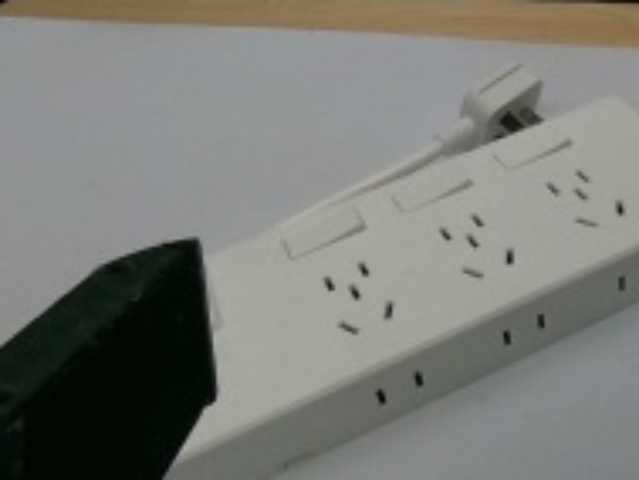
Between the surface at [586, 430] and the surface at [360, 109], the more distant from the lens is the surface at [360, 109].
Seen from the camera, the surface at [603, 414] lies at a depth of 21 cm.
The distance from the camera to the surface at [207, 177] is 38 cm.
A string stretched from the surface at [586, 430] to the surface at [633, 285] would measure 5 cm.
